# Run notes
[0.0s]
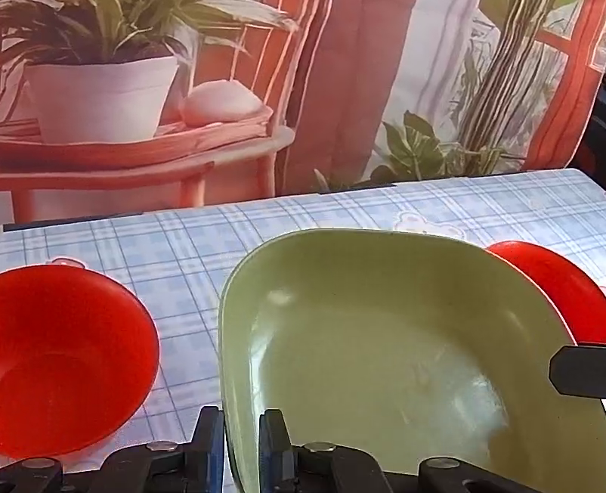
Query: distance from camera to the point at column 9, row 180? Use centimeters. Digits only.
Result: 47.3
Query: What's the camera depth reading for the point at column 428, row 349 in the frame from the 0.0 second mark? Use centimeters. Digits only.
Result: 21.4
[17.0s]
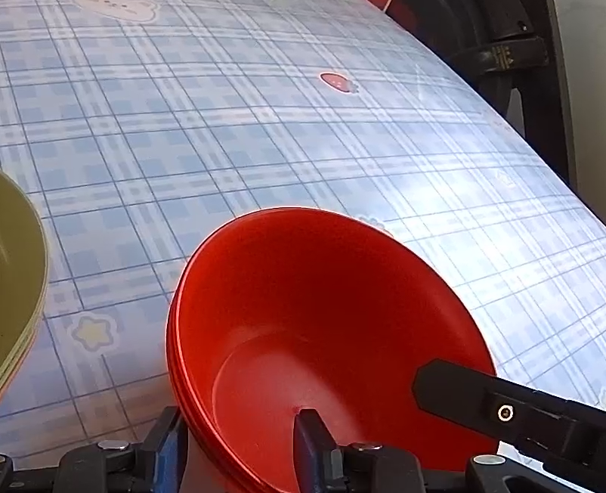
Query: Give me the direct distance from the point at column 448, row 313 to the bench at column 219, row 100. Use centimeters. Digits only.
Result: 18.4
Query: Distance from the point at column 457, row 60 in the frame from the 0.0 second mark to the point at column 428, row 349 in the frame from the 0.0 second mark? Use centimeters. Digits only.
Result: 49.9
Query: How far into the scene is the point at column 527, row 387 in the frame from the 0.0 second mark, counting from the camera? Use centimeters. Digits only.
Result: 20.4
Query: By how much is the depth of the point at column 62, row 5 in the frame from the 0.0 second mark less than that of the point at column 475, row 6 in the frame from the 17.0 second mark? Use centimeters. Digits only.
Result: 35.7
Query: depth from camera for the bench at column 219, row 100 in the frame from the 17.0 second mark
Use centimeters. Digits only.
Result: 31.5
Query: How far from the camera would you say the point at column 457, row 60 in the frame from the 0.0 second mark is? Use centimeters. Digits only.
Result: 62.0
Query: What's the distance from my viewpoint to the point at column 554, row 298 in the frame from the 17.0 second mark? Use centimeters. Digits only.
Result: 32.3
